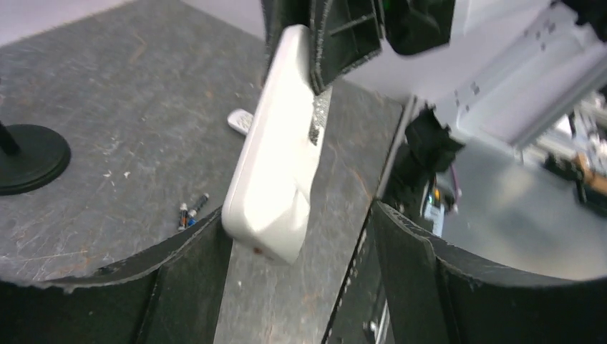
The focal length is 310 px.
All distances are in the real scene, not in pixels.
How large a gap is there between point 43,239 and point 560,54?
672 millimetres

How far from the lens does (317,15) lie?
162 mm

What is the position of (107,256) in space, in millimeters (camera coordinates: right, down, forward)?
(-247, 103, 375)

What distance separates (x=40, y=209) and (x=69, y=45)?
37.3cm

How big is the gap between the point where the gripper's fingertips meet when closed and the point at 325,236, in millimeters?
337

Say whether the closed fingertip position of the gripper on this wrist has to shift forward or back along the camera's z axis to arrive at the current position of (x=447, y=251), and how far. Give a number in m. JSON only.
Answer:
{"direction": "back", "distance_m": 0.058}

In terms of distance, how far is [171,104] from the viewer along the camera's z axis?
0.56 m

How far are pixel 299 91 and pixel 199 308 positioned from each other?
0.10 m

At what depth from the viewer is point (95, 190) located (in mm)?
422

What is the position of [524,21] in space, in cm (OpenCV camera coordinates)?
(43.8, -30.6, 61.9)

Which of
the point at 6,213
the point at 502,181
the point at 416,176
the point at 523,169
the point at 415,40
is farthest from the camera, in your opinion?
the point at 523,169

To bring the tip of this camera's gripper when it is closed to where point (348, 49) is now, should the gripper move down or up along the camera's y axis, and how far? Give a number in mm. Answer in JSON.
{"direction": "up", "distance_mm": 97}

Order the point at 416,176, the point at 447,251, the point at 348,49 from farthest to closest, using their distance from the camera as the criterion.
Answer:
the point at 416,176 > the point at 348,49 > the point at 447,251

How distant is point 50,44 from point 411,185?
72.5 centimetres

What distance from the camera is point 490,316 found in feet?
0.18

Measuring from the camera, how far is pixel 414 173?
548mm

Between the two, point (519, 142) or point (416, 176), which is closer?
point (416, 176)

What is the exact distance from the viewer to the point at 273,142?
0.413ft

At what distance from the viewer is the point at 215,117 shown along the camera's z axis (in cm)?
57.1

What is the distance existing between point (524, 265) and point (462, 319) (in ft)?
2.00

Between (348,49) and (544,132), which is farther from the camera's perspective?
(544,132)

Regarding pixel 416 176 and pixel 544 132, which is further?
pixel 544 132

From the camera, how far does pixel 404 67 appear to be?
0.77 meters

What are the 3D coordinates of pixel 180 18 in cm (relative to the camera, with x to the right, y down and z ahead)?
(-31.4, -37.6, 74.8)

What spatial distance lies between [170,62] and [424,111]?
1.671 ft

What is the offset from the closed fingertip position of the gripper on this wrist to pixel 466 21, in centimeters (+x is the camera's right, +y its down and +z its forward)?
(16.2, -17.1, 15.9)

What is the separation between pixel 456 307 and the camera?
6.8 cm
